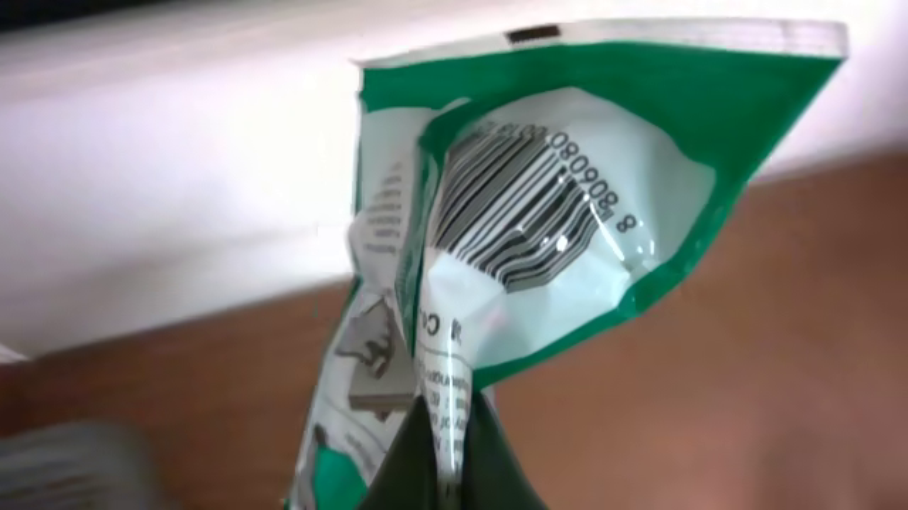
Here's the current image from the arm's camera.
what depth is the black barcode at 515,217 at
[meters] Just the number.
0.087
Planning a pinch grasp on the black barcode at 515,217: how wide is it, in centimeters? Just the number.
2.8
